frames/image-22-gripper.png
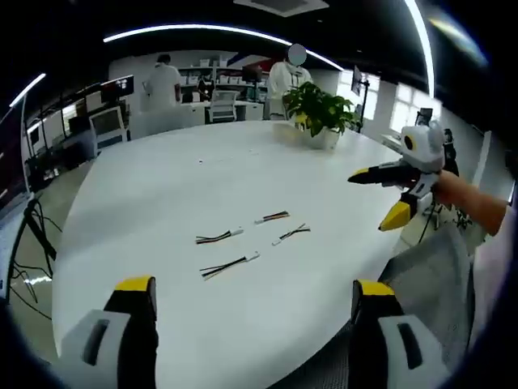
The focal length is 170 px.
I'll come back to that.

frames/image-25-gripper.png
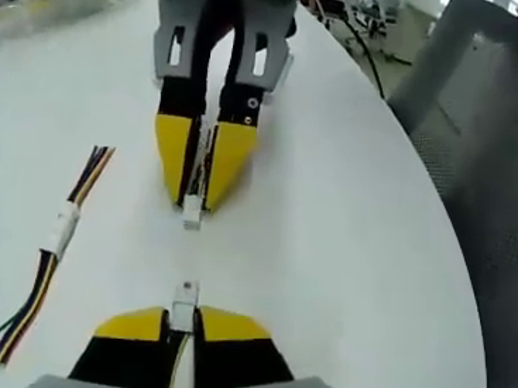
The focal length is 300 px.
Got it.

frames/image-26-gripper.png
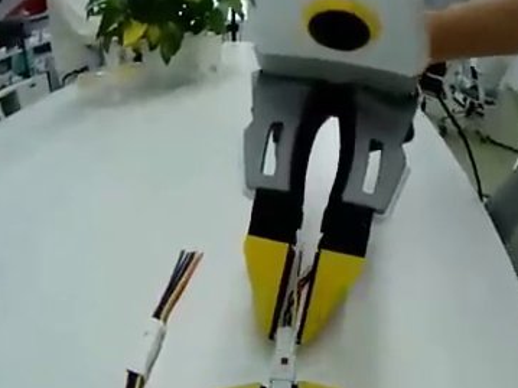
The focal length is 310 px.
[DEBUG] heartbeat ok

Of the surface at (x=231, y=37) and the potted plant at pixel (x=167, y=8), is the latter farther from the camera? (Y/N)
N
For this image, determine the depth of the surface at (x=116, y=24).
56.9 cm
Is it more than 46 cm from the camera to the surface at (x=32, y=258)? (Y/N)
N
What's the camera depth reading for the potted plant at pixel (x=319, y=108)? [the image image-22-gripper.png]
64.9 cm
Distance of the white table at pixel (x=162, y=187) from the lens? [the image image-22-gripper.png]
41.7 cm
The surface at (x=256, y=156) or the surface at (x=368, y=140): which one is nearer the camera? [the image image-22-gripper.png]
the surface at (x=256, y=156)
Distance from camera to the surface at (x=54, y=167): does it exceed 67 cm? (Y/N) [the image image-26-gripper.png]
N
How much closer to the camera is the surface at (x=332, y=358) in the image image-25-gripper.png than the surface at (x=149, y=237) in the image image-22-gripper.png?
16.2 cm
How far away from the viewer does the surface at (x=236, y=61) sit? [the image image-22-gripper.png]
410.4 cm
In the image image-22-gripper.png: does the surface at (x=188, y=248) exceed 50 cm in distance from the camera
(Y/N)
N
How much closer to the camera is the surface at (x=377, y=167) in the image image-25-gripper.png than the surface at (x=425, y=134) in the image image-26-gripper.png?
20.2 cm
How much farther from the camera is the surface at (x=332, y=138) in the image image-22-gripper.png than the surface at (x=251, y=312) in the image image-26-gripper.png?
54.0 cm
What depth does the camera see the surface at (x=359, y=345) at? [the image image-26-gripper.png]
14.5 cm
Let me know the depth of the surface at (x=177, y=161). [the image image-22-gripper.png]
55.4 cm
